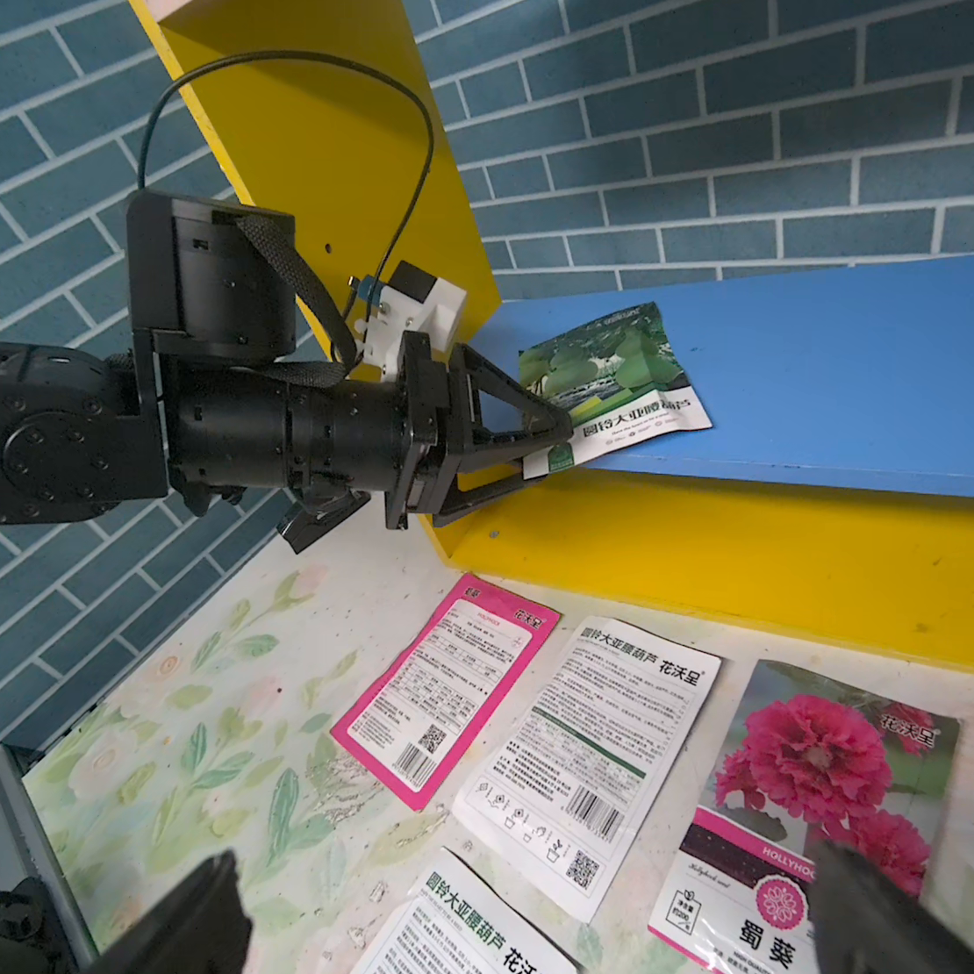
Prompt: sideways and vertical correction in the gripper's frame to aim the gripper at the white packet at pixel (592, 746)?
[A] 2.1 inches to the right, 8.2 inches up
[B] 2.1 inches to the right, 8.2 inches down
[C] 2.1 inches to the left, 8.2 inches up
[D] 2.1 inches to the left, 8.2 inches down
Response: B

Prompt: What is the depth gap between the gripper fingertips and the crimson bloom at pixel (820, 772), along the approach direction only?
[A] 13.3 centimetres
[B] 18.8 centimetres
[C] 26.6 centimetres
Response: B

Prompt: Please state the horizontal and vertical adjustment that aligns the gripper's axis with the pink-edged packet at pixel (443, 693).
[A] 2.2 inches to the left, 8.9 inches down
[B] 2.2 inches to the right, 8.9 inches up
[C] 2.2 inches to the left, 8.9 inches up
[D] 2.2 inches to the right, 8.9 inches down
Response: A

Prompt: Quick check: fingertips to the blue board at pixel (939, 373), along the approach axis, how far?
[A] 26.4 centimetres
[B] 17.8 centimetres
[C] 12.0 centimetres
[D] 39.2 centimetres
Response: A

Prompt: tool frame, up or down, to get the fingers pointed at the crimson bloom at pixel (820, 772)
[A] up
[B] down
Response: B

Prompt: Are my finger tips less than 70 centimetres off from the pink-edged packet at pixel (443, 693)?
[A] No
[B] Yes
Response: B

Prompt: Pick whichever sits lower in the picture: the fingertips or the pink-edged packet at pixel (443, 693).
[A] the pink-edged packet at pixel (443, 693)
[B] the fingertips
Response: B

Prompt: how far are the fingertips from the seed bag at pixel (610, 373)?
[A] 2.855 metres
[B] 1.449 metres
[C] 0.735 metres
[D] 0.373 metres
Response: D

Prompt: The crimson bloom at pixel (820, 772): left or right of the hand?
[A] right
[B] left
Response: A

